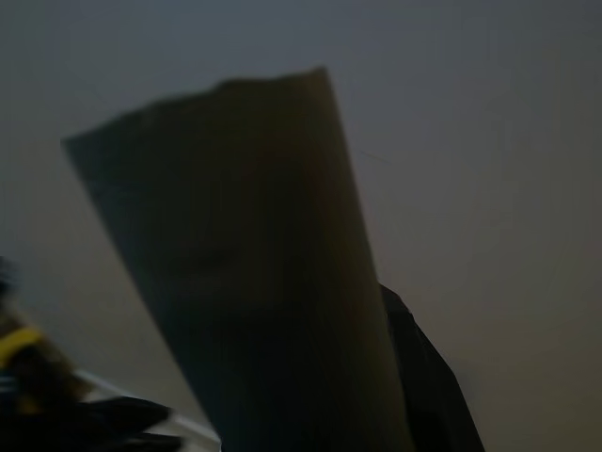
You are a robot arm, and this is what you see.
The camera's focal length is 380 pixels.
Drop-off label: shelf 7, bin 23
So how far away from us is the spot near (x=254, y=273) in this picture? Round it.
about 6 centimetres
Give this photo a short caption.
A dark, blurry view of a flat-sided object against a plain wall
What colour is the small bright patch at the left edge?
The small bright patch at the left edge is yellow.
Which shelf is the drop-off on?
The drop-off is on shelf 7.
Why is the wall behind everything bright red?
It isn't red; it's greyish.
